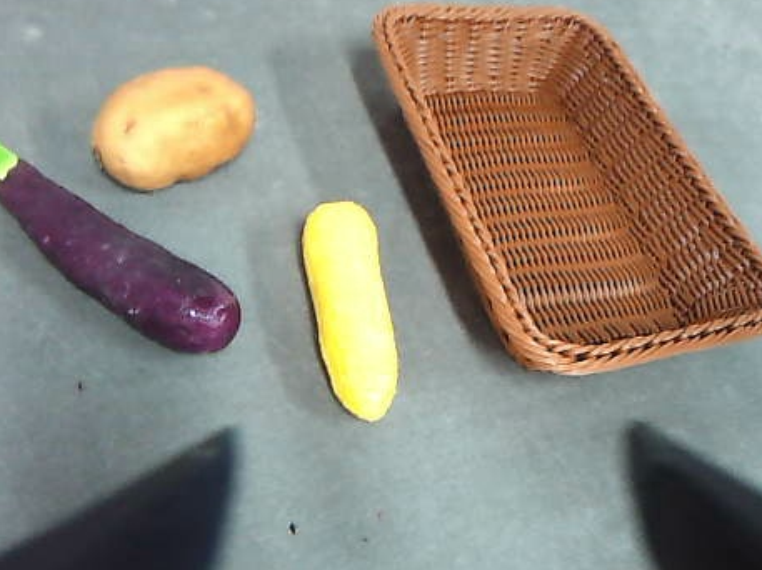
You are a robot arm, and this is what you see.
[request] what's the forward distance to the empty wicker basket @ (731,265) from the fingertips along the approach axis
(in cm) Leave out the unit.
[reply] 33.7
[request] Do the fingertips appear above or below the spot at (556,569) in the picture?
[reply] Above.
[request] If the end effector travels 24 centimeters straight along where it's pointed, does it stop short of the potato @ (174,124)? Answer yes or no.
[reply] Yes.
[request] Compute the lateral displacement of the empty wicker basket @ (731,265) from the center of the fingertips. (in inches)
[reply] 7.3 right
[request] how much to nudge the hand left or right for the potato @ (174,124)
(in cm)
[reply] 14.2 left
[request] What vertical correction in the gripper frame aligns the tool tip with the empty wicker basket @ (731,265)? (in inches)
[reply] 3.0 down
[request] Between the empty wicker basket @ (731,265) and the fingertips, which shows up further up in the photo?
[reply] The empty wicker basket @ (731,265).
